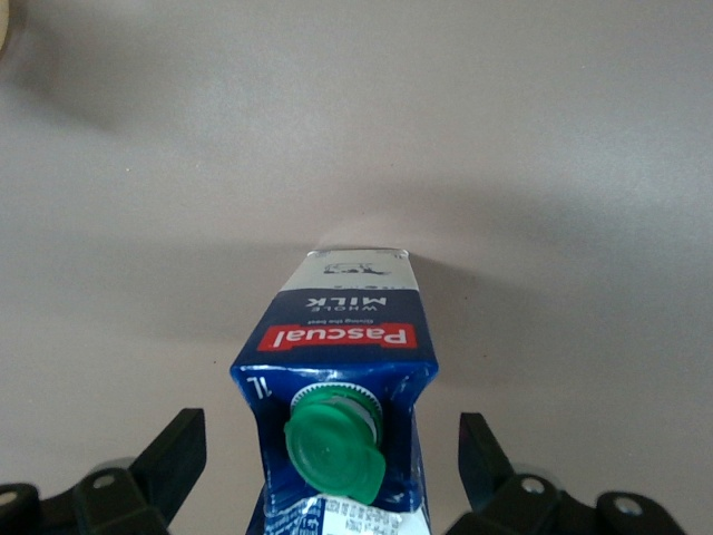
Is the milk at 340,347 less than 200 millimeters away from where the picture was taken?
Yes
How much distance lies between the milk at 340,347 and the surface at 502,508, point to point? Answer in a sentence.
The actual distance between the milk at 340,347 and the surface at 502,508 is close to 77 millimeters.
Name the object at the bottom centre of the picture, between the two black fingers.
A carton of whole milk.
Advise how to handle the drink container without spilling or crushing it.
Grip its sides gently, keeping it upright.
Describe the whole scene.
A blue and white one-litre carton of Pascual whole milk with a green screw cap sits on a plain, pale grey surface. Two black gripper fingers reach in from the lower left and lower right, on either side of the carton. Soft shadows fall across the surface, and a small part of a yellowish object shows at the top left edge.
